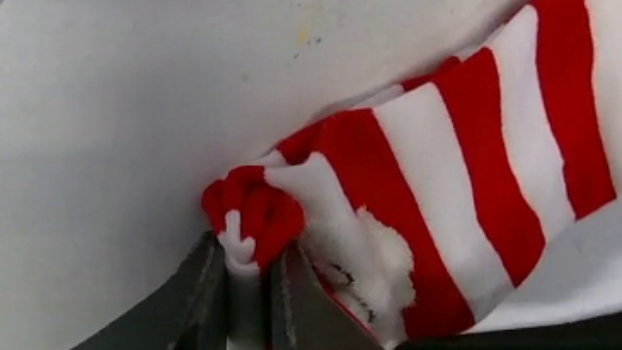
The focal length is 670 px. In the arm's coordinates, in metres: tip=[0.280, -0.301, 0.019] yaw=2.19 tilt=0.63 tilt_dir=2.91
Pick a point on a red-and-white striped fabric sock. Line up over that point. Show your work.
Red-and-white striped fabric sock: at (425, 198)
Going straight down, the gripper lands at: (253, 249)
Error right in the picture ≈ 0.046 m
Error up in the picture ≈ 0.003 m
Picture right, in the arm's axes = (cos(yaw), sin(yaw)) = (cos(2.19), sin(2.19)) = (-0.580, 0.814)
Picture up, in the arm's axes = (-sin(yaw), cos(yaw)) = (-0.814, -0.580)
Move = error right × picture right + error up × picture up = 0.046 × (-0.580, 0.814) + 0.003 × (-0.814, -0.580) = (-0.029, 0.036) m
Target = tip + move = (0.280, -0.301) + (-0.029, 0.036) = (0.251, -0.265) m
Length of the move = √((-0.029)² + 0.036²) = 0.046 m
Lined up before the move (within 0.02 m)? 0.046 ≥ 0.02, so no
